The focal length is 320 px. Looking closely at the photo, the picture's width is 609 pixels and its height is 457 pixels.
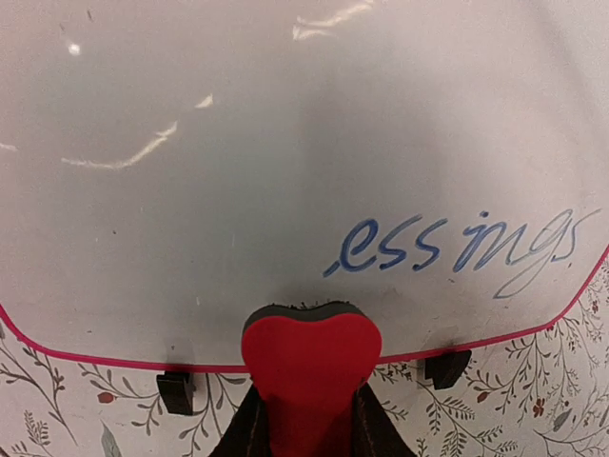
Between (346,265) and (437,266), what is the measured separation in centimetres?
3.9

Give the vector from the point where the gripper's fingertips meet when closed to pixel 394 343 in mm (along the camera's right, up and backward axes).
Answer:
(42, -5, -56)

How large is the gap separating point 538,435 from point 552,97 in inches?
11.06

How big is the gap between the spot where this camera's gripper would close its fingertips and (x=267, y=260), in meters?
0.046

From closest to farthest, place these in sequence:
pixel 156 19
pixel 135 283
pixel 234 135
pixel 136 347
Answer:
pixel 156 19, pixel 234 135, pixel 135 283, pixel 136 347

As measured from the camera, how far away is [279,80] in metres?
0.076

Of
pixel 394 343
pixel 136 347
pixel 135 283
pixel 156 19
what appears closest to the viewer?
pixel 156 19

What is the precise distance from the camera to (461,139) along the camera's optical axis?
0.092m

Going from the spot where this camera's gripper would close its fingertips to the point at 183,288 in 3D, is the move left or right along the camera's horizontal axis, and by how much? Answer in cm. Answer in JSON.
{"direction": "left", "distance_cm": 4.6}

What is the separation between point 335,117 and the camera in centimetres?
8.4

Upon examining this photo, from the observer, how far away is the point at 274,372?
0.080 meters

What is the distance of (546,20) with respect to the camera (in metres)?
0.070

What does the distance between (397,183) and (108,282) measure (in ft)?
0.354

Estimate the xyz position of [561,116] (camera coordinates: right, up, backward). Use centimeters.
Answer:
(9.6, 4.2, -9.1)

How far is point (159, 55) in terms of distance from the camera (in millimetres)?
68

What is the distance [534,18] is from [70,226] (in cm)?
16.6

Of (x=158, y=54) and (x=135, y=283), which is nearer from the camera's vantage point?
(x=158, y=54)

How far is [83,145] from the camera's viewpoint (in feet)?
0.249

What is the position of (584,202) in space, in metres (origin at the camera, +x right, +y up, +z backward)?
(0.136, 0.012, -0.118)

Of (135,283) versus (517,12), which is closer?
(517,12)

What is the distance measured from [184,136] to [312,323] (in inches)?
2.36

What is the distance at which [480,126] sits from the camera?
90 millimetres

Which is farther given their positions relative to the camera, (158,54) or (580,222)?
(580,222)

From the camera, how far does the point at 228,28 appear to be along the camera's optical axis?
0.220 feet

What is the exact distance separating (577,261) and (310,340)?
169 millimetres

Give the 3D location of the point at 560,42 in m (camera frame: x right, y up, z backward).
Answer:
(0.087, 0.063, -0.075)

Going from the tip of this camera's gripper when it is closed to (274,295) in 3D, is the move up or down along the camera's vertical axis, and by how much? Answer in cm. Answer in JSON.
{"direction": "up", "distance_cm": 2.7}
